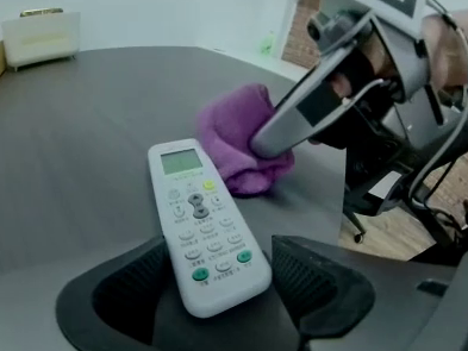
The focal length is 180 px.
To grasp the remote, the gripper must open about 0.044 m.
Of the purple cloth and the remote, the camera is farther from the purple cloth.
